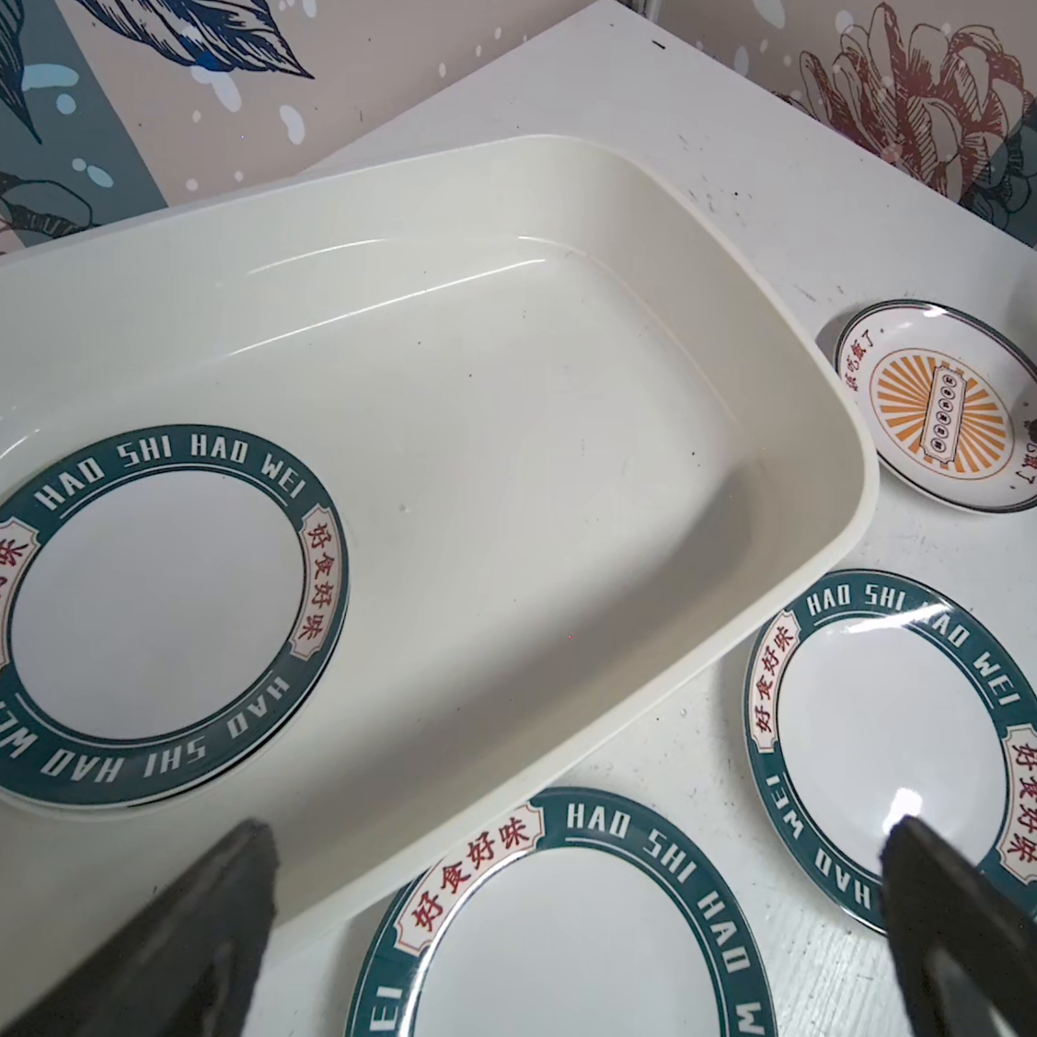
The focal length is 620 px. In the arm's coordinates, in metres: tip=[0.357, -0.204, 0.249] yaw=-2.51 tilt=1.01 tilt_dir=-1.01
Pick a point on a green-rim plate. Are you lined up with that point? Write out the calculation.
Green-rim plate: pixel (136, 612)
Where the gripper would land if lowered straight down: (512, 881)
Error right in the image ≈ -0.195 m
Error up in the image ≈ 0.111 m
Image right, in the arm's axes = (cos(yaw), sin(yaw)) = (cos(-2.51), sin(-2.51)) = (-0.807, -0.590)
Image up, in the arm's axes = (-sin(yaw), cos(yaw)) = (0.590, -0.807)
Move = error right * image right + error up * image up = -0.195 * (-0.807, -0.590) + 0.111 * (0.590, -0.807) = (0.223, 0.025) m
Target = tip + move = (0.357, -0.204) + (0.223, 0.025) = (0.580, -0.179) m
Distance to move = sqrt(0.223^2 + 0.025^2) = 0.224 m
Lined up (within 0.02 m)? 0.224 >= 0.02, so no
